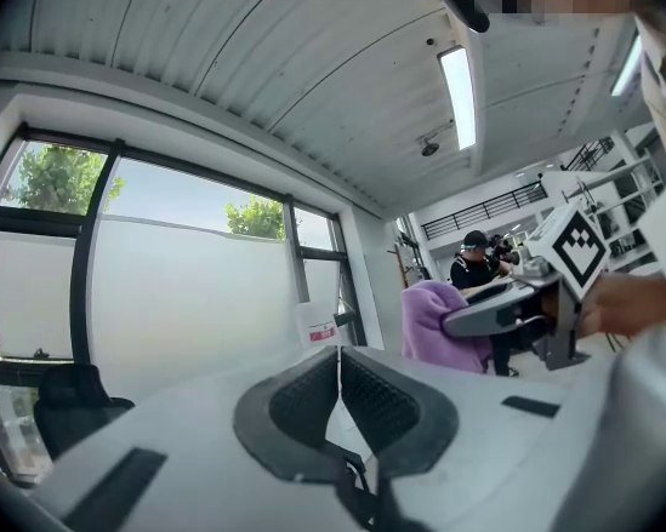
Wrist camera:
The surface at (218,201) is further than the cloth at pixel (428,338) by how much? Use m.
1.31 m

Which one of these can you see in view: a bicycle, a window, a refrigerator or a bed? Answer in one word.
Window

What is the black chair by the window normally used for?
Sitting on

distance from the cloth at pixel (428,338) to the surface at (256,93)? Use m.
1.85 m

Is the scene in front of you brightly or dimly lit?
Brightly lit

